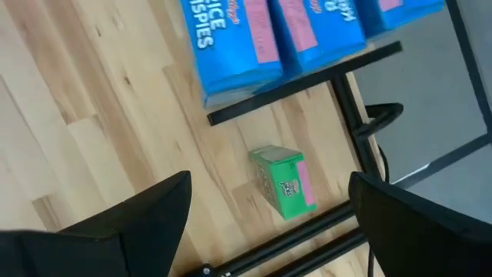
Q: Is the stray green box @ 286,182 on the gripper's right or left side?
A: right
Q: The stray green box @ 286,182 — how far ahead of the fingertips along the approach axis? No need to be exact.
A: roughly 0.16 m
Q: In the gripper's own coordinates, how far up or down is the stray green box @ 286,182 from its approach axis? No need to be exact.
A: down: 0.09 m
